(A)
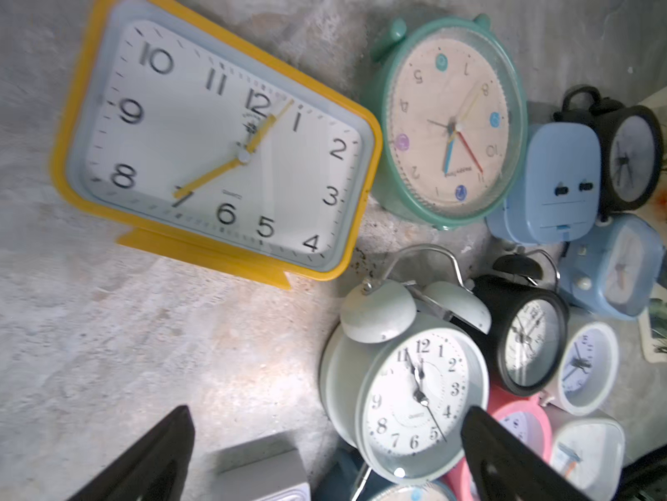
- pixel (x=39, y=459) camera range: 15.4 cm
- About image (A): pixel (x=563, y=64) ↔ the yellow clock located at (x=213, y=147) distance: 32.7 cm
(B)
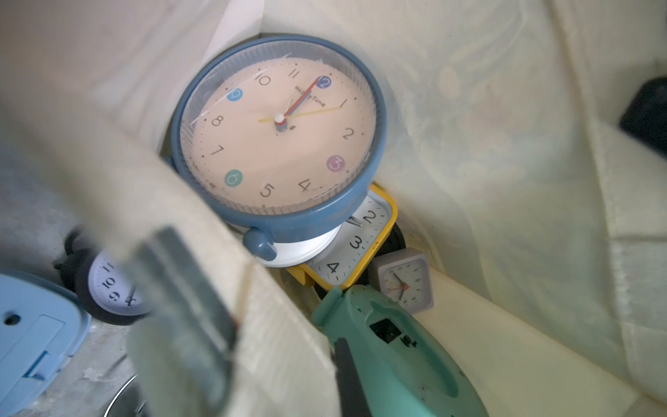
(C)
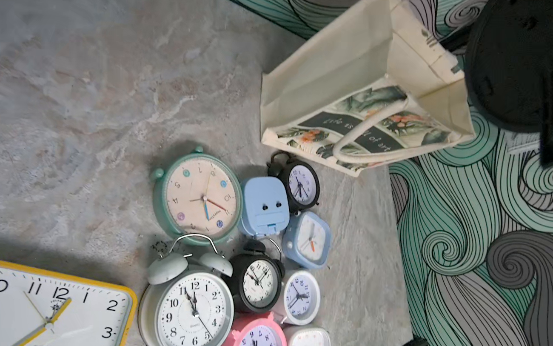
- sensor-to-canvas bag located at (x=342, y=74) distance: 42.4 cm
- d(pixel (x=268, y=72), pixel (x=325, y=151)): 18.8 cm
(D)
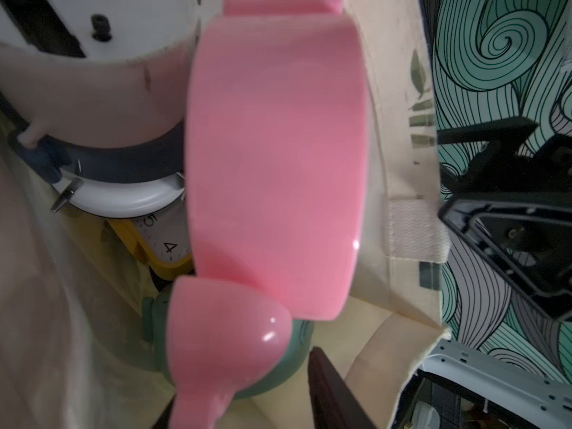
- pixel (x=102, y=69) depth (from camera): 7.7 cm
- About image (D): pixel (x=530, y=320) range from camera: 62.1 cm
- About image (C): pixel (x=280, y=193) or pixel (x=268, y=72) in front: pixel (x=280, y=193)
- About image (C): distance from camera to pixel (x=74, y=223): 33.9 cm
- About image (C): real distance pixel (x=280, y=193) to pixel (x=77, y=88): 31.5 cm
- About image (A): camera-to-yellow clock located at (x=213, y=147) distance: 15.0 cm
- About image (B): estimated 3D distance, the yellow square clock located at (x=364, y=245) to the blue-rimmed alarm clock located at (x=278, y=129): 11.2 cm
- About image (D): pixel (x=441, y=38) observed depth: 66.1 cm
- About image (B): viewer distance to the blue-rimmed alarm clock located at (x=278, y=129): 15.6 cm
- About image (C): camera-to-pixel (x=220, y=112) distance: 50.5 cm
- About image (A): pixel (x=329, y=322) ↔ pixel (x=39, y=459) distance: 18.5 cm
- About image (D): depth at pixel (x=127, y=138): 10.3 cm
